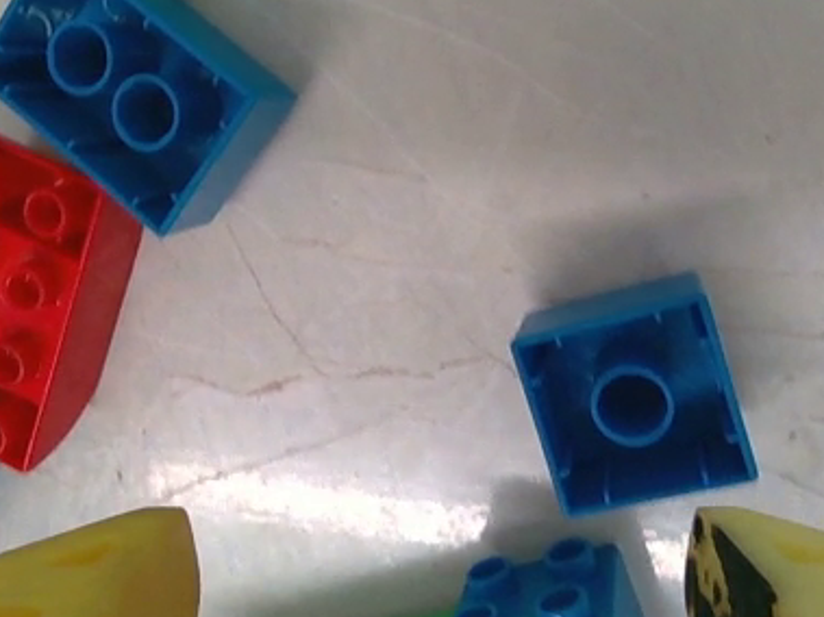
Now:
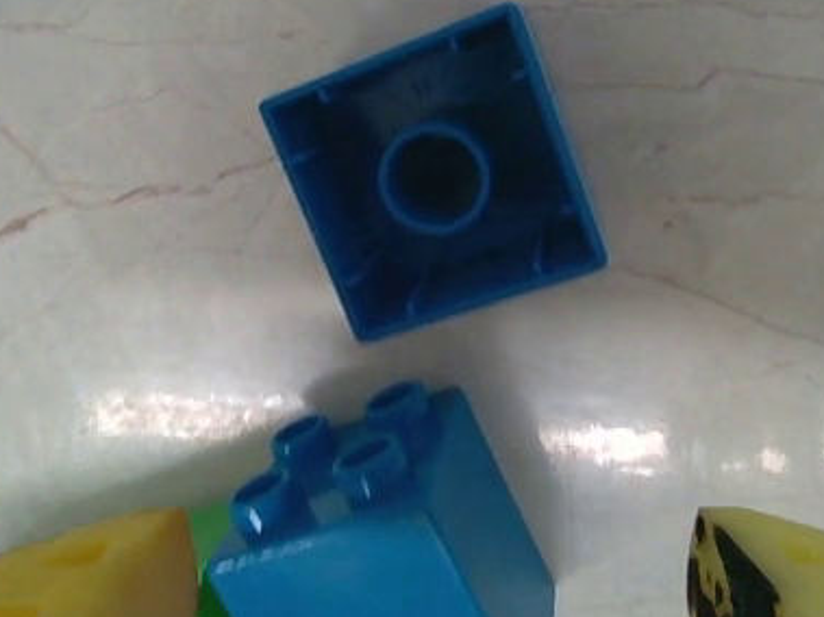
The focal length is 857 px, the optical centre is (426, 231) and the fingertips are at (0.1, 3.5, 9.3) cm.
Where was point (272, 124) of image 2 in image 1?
[519, 358]
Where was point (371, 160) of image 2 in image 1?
[585, 387]
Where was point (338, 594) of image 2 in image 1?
out of view
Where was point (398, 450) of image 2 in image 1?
[586, 600]
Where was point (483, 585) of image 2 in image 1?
out of view
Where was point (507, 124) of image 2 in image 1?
[688, 370]
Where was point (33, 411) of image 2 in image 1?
[264, 531]
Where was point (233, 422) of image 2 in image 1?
[428, 554]
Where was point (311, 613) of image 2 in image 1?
out of view
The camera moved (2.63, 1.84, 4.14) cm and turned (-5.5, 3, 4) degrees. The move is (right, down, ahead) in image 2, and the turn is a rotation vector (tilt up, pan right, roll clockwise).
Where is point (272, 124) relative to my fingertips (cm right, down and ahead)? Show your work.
In image 1: (519, 358)
Lens distortion: small
With the camera's turn undone = (519, 358) rotated by (5.5, -3, -4) degrees = (479, 269)
Disparity in x = 479 - 272 = 207 px
Pixels from centre = 479 - 426 = 53 px
Depth = (focal length × move right - pixels from centre × move ahead) / disparity = (857 × 2.63 - 53 × 4.14) / 207 = (2253.91 - 219.42) / 207 = 2034.49 / 207 = 9.8 cm
Right of the camera = (x - centre x) × depth / focal length = (272 - 426) × 9.8 / 857 = -1.8 cm
Down from the camera = (y - centre y) × depth / focal length = (124 - 231) × 9.8 / 857 = -1.2 cm
From the fingertips = (right, down, depth) - fingertips = (-1.8, -1.2, 9.8) - (0.1, 3.5, 9.3) = (-1.9, -4.7, 0.5) cm
If I closed now, would that point be between the fingertips? no
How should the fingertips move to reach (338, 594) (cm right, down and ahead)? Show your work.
In image 1: out of view, so can't triangulate
Estimated depth ≈ 10.4 cm
Right of the camera = (x - centre x) × depth / focal length = (338 - 426) × 10.4 / 857 = -1.1 cm
Down from the camera = (y - centre y) × depth / focal length = (594 - 231) × 10.4 / 857 = 4.4 cm
From the fingertips = (right, down, depth) - fingertips = (-1.1, 4.4, 10.4) - (0.1, 3.5, 9.3) = (-1.2, 0.9, 1.1) cm
If I closed now, would that point be between the fingertips? maybe
